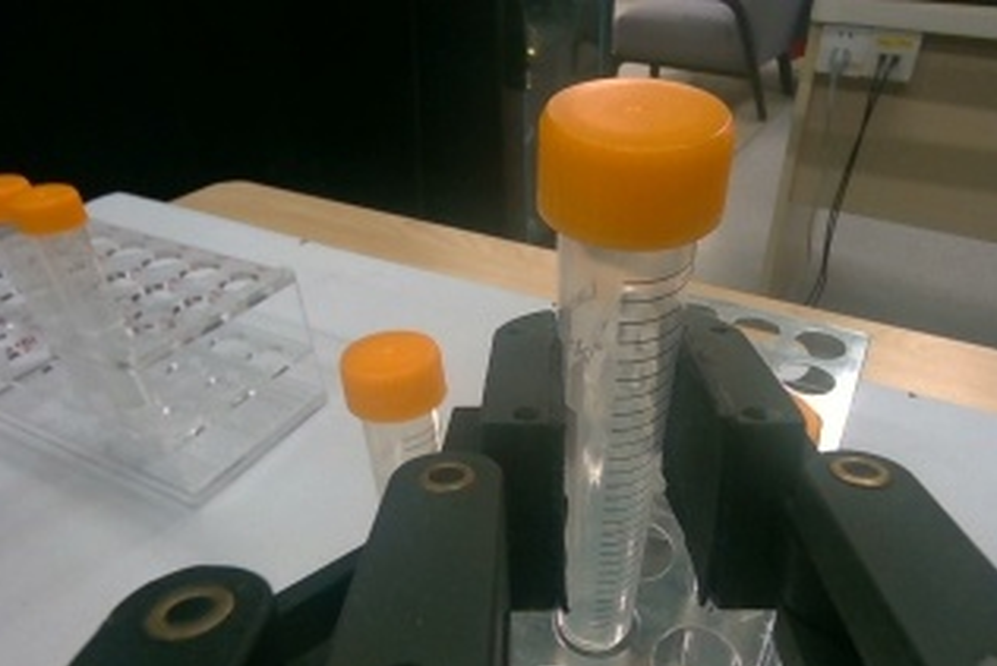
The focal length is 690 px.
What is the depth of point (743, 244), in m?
2.07
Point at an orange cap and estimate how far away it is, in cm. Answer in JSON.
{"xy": [635, 134], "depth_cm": 6.6}
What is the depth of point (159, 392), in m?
0.27
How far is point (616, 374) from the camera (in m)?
0.08
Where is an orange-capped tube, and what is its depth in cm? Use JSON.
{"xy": [389, 364], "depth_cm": 13.9}
